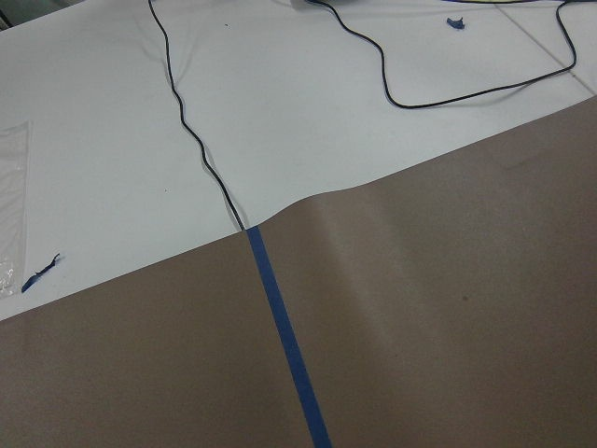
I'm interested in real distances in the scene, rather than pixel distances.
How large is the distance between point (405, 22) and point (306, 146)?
0.840 feet

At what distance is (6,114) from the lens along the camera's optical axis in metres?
0.664

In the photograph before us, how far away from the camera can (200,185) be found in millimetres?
523

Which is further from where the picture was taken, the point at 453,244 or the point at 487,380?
the point at 453,244

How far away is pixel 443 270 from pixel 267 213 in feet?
0.759

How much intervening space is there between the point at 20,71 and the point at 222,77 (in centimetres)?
37.0

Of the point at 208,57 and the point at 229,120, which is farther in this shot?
the point at 208,57

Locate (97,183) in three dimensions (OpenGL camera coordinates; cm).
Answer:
(-25.7, 5.5, -55.4)

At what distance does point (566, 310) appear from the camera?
0.276 m

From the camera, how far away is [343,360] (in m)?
0.283

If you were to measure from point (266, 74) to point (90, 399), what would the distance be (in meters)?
0.466

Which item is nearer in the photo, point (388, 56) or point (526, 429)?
point (526, 429)

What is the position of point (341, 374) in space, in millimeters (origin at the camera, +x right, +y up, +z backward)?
(27, -95, -278)

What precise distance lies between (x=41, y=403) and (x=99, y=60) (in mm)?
573

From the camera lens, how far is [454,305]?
29.0 cm

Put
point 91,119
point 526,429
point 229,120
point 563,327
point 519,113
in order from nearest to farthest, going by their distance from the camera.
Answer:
point 526,429 < point 563,327 < point 519,113 < point 229,120 < point 91,119

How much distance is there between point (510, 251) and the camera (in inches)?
11.92

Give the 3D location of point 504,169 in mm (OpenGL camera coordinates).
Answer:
(160, 45, -338)

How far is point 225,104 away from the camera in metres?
0.592

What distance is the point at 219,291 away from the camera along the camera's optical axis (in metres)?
0.325

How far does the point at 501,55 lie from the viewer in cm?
55.3

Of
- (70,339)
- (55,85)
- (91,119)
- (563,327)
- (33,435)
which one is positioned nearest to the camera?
(563,327)

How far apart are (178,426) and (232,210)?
25.9 centimetres
